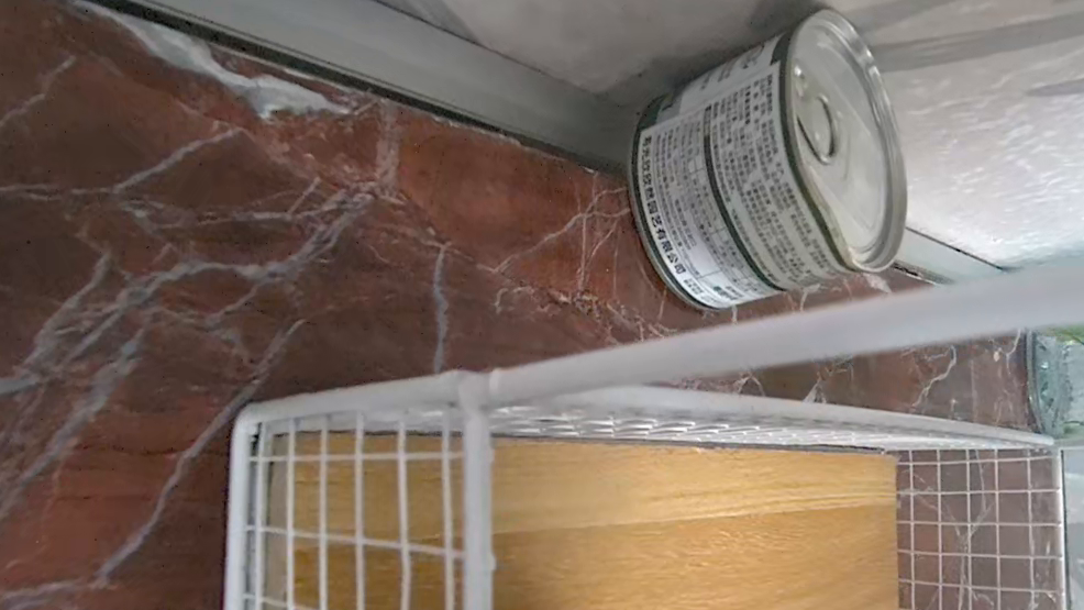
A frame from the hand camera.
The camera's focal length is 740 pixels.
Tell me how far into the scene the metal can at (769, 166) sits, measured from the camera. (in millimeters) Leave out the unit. 209
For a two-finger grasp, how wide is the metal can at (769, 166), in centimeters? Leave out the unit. 9.2
